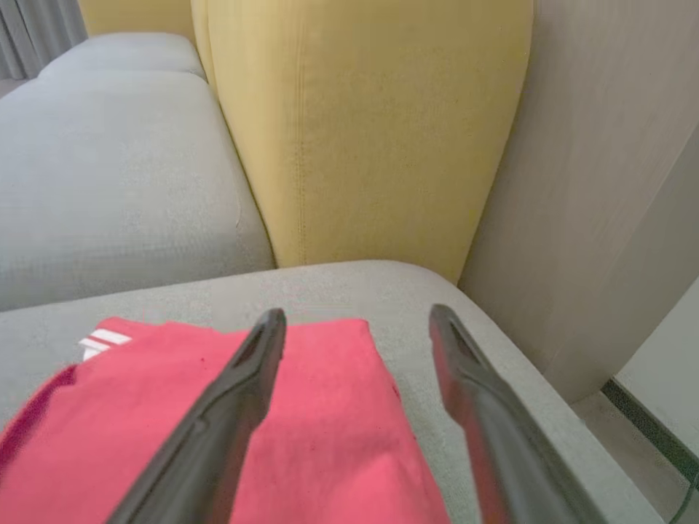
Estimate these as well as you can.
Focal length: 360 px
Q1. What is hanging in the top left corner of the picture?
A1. A grey curtain

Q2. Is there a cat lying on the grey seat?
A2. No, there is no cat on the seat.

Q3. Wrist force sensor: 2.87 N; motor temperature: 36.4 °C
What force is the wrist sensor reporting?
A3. The wrist sensor is reporting 2.87 N.

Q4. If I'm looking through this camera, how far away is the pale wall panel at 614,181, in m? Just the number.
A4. 0.386

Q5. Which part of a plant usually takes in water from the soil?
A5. The roots

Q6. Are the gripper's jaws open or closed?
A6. They are open.

